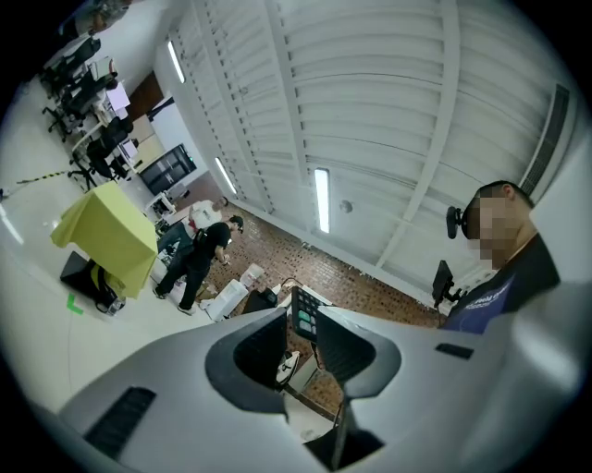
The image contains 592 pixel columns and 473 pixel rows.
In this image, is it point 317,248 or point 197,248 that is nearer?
point 197,248

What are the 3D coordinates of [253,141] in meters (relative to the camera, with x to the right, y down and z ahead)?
(-0.910, -1.940, 2.424)

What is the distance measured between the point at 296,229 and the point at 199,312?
2.655m

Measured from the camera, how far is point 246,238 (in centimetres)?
351.5

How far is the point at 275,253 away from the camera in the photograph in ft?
10.128

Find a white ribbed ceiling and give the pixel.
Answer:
(397,101)

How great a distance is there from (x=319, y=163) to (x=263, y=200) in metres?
2.114

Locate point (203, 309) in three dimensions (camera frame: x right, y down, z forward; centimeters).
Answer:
(-172.1, 129.7, 205.8)

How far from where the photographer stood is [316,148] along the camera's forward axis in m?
1.803

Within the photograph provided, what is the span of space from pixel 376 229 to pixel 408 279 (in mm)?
1204

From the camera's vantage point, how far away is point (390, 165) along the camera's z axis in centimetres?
135.9

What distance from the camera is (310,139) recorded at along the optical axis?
175.6 centimetres

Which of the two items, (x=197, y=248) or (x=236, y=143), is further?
(x=236, y=143)

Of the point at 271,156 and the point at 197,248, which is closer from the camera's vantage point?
the point at 197,248

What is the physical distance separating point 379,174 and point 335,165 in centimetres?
63.2

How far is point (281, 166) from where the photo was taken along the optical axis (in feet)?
8.271

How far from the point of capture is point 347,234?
2733 mm

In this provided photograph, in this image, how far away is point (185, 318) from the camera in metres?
1.538
